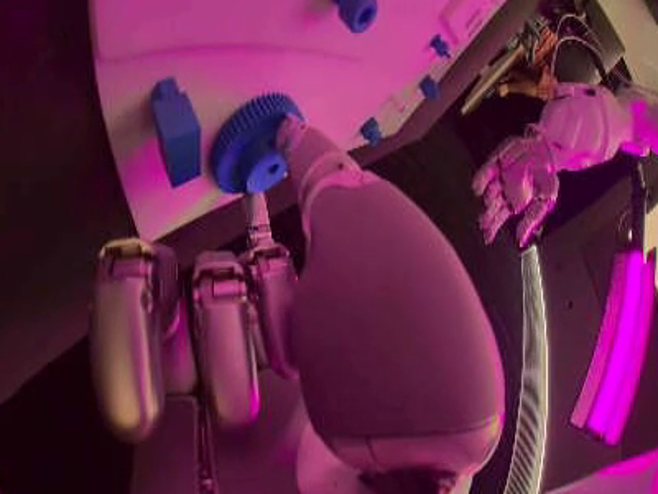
If a depth map placed the small blue block located at 176,130 at the distance where the gear really is, would the mapped distance for the small blue block located at 176,130 be too high or too low? Format: JSON
Answer: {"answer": "too high"}
If this photo were printed and then turned round through a half circle, which side would the small blue block located at 176,130 be on, right or left? Format: JSON
Answer: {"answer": "right"}
Where would you grab the small blue block located at 176,130, its left or right side, to pull it in toward the middle of the image? Format: JSON
Answer: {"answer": "right"}
Which wording, farther from or closer to, turns 'the small blue block located at 176,130 is ___ the lens than the gear' into an incorrect statement? Format: JSON
Answer: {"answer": "farther from"}
